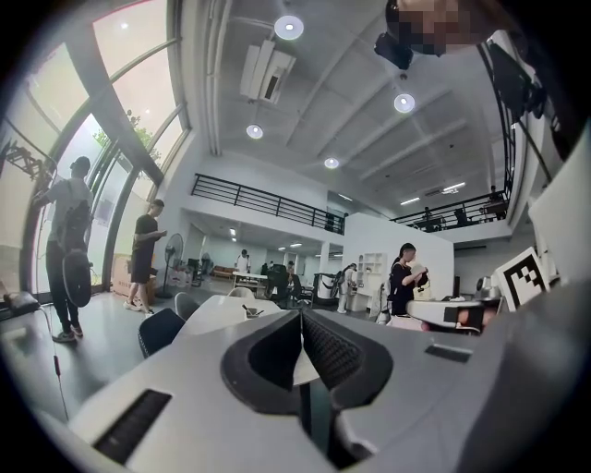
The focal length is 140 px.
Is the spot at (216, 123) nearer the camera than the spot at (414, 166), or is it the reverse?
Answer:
The spot at (216, 123)
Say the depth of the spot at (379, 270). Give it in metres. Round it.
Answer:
Approx. 3.6 m
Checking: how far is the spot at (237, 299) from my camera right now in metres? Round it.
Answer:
Approx. 1.3 m
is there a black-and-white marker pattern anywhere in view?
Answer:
Yes, there's one on a white panel on the right side.
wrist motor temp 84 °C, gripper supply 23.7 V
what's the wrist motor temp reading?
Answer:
84 °C
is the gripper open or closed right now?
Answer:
Slightly open at most, nearly closed
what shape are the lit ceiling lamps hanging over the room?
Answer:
The hanging lamps are round.
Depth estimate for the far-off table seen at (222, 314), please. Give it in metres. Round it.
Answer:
Approx. 0.8 m
